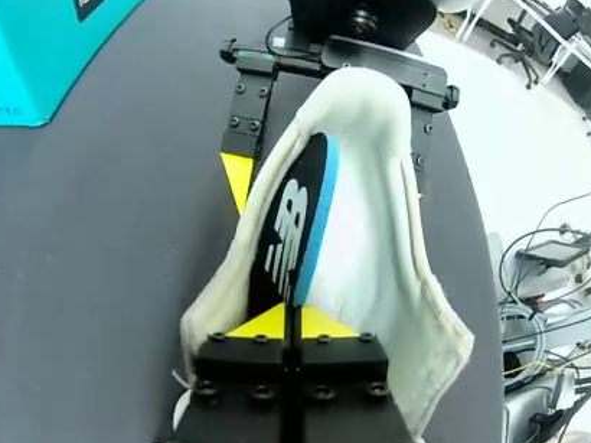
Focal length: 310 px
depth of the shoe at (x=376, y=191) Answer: around 13.9 centimeters
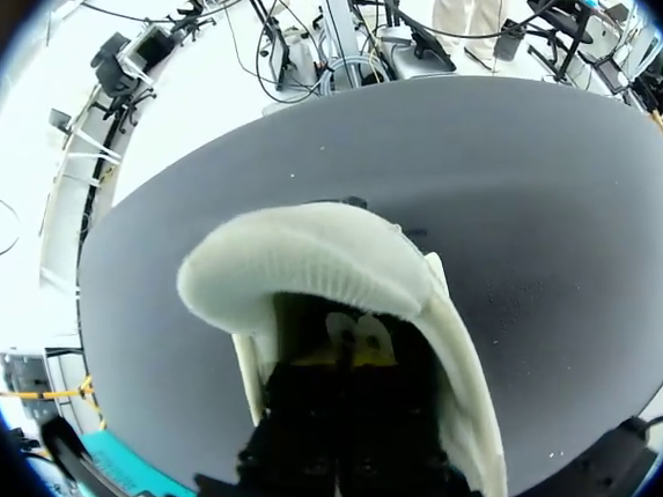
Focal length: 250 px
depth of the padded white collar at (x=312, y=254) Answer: around 5.5 centimeters
